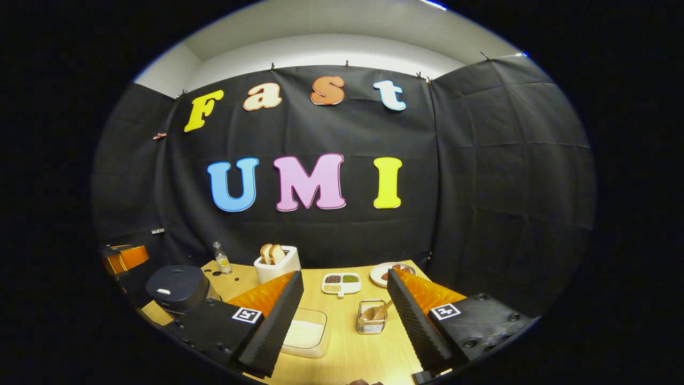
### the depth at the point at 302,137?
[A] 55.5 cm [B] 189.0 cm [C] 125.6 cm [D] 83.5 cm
D

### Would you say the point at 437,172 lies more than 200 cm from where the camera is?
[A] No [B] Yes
A

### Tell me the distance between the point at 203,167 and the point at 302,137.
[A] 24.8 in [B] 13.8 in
A

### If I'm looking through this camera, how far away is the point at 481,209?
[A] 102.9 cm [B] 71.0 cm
B

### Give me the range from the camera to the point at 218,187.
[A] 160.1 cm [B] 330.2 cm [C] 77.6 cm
C

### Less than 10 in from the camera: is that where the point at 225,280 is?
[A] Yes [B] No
B

